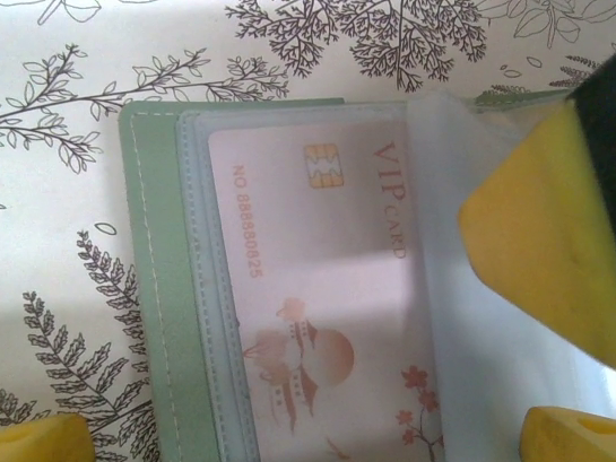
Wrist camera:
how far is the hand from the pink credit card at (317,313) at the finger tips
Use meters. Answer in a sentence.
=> The distance separating the pink credit card at (317,313) from the fingertips is 0.025 m.
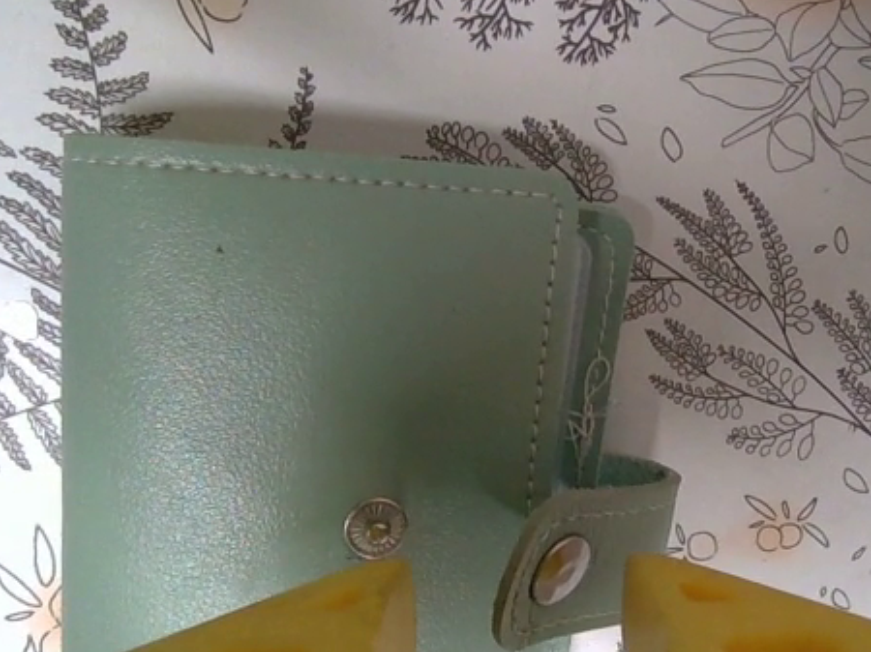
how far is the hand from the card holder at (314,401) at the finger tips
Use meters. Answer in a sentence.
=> The distance separating the card holder at (314,401) from the fingertips is 0.037 m.
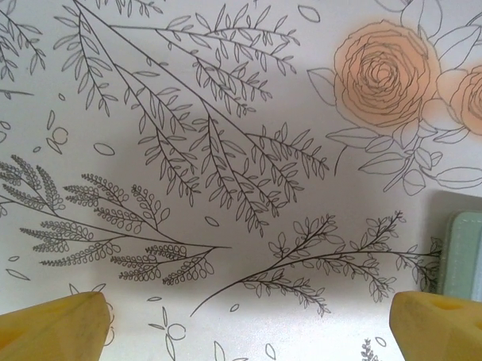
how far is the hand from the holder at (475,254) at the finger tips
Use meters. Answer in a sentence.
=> The distance separating the holder at (475,254) from the fingertips is 0.088 m.
